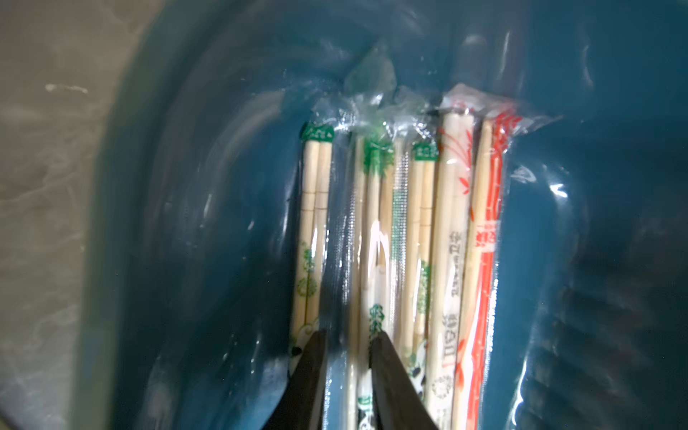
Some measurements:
In camera coordinates, the spot at (514, 297) has a depth of 0.112 m.
From the viewpoint of this photo, the spot at (568, 160) is 0.098 m away.
From the lens, the spot at (373, 348) is about 0.085 m away.
The spot at (535, 47) has a depth from the camera of 0.075 m.
Looking through the camera, the spot at (72, 84) is about 0.079 m away.
